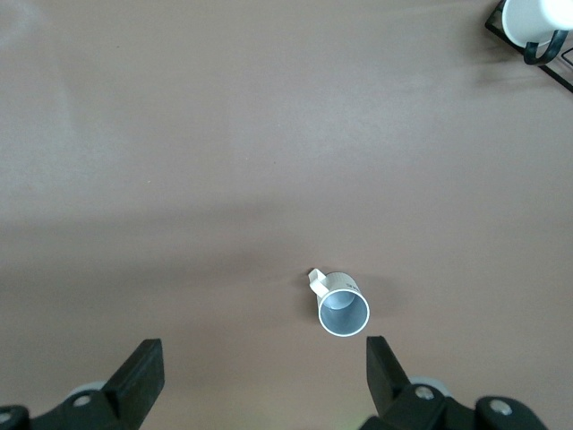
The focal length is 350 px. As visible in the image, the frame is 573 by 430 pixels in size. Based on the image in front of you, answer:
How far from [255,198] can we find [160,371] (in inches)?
19.17

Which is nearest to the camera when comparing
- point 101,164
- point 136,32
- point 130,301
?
point 136,32

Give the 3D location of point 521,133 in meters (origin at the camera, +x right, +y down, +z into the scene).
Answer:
(0.407, -0.144, 0.600)

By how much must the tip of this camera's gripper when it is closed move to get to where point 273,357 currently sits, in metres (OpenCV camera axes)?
(-0.019, 0.221, 0.521)

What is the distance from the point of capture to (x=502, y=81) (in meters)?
0.586

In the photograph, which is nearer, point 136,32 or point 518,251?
point 136,32

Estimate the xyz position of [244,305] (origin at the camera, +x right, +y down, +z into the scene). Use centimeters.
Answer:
(-8.4, 17.0, 66.6)

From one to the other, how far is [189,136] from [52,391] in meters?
0.597

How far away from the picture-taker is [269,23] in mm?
577

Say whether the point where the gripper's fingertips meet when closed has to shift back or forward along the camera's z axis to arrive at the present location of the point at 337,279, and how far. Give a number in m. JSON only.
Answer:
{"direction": "forward", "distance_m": 0.447}

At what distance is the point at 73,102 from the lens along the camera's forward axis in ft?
1.989

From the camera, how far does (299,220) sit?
63.5cm

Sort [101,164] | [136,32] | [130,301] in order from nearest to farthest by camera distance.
[136,32] < [101,164] < [130,301]

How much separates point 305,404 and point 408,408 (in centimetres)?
68.8

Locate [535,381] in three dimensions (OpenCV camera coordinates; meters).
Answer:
(0.490, 0.327, 0.681)

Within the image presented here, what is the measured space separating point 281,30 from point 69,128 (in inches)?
16.24

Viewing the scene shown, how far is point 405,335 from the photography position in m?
0.671

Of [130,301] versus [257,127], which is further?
[130,301]

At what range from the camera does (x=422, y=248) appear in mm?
640

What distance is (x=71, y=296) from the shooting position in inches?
26.42

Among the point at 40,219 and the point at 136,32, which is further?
the point at 40,219

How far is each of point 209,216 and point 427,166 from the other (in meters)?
0.403

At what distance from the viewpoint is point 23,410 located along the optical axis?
0.326ft

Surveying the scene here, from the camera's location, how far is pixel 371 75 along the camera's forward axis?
1.932 ft

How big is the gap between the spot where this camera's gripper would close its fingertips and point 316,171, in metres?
0.480

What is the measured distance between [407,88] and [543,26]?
193 millimetres

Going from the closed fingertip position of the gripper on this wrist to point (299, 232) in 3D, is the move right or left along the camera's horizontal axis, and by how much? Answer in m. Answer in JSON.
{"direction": "right", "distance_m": 0.031}
